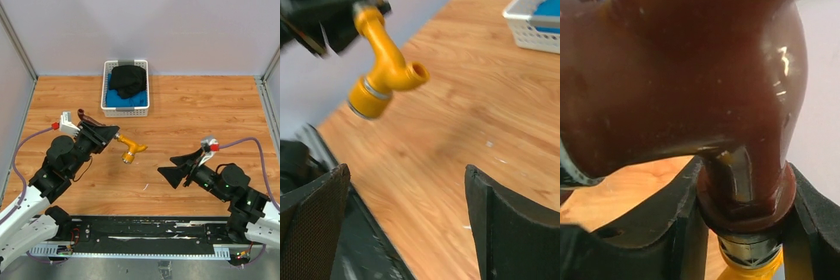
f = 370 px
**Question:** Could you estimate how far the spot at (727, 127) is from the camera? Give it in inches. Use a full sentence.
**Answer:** The camera is separated from the spot at (727, 127) by 2.9 inches.

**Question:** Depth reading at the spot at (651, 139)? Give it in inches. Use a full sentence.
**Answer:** The spot at (651, 139) lies at roughly 2.9 inches from the camera.

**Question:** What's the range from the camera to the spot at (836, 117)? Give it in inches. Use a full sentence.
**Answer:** In camera coordinates, the spot at (836, 117) has a depth of 32.4 inches.

